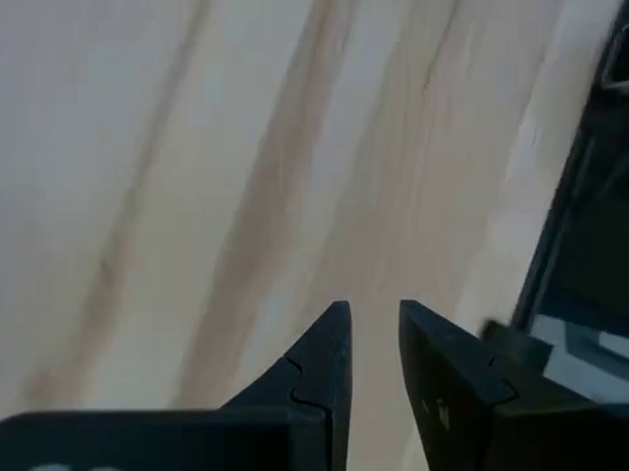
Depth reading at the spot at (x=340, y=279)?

About 21.9 cm

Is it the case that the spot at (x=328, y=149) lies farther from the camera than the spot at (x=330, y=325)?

Yes

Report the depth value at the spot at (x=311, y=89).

About 20.4 cm

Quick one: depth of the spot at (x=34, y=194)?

About 17.1 cm

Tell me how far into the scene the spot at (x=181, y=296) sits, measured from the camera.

About 19.3 cm

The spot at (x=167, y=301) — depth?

About 19.2 cm

